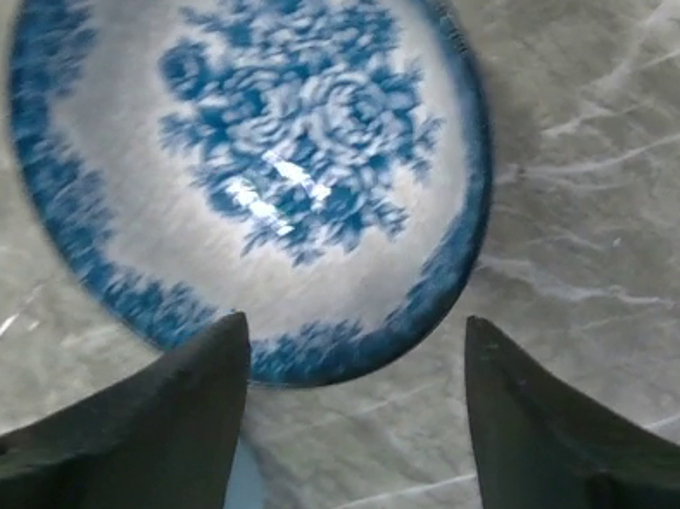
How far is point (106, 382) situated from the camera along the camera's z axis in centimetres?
27.7

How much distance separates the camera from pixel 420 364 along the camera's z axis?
0.251 metres

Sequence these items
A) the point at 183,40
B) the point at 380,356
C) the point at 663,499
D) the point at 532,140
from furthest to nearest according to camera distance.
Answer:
the point at 532,140
the point at 183,40
the point at 380,356
the point at 663,499

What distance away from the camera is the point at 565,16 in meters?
0.205

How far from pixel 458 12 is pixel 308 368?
0.120m

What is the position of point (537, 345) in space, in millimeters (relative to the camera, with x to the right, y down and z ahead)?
(71, 33, 240)

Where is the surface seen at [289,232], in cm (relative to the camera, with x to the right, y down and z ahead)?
(-1.5, -0.7, 20.3)

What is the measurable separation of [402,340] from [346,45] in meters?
0.079

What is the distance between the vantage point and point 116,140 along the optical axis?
0.626ft

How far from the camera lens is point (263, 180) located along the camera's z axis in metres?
0.203

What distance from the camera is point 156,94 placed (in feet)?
0.634

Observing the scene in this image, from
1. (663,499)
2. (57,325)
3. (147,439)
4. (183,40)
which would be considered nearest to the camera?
(663,499)

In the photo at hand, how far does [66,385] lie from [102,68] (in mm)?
152

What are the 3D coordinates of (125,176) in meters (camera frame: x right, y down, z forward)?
(-0.060, -0.022, 0.194)

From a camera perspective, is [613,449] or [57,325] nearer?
[613,449]

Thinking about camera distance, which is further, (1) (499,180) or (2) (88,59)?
(1) (499,180)

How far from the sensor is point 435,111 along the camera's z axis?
16.8 cm

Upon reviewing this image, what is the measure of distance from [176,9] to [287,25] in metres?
0.029

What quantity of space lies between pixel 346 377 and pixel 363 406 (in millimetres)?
98

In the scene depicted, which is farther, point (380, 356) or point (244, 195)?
point (244, 195)

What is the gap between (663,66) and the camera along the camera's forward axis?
0.670 feet

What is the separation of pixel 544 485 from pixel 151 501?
5.1cm

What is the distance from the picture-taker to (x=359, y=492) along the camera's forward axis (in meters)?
0.273
